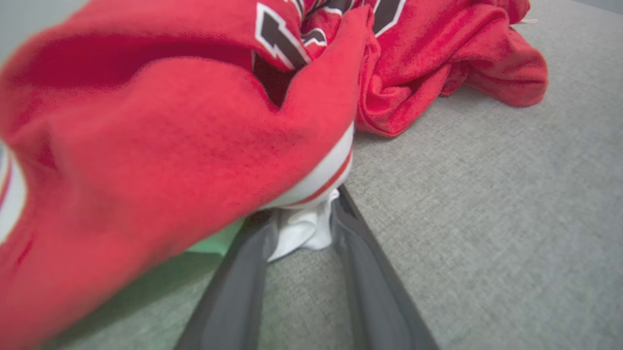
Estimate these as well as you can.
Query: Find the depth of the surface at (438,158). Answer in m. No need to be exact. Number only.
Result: 0.11
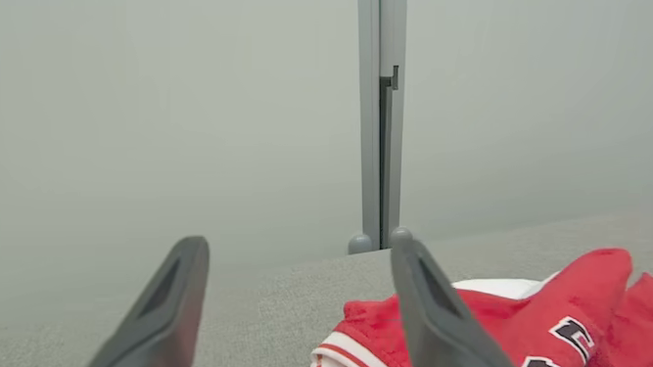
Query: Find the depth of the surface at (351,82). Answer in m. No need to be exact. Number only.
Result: 0.69
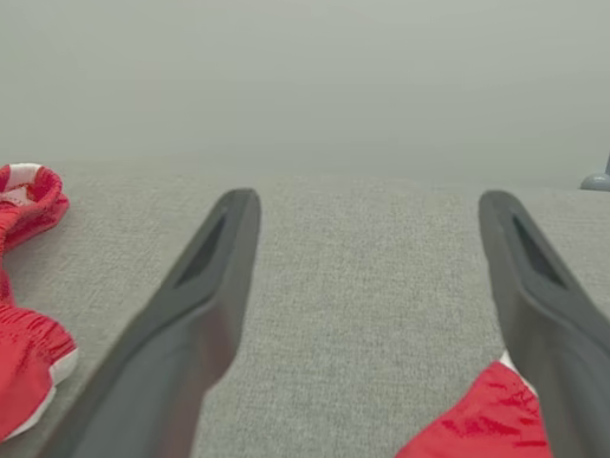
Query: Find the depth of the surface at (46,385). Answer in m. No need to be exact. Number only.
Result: 0.23
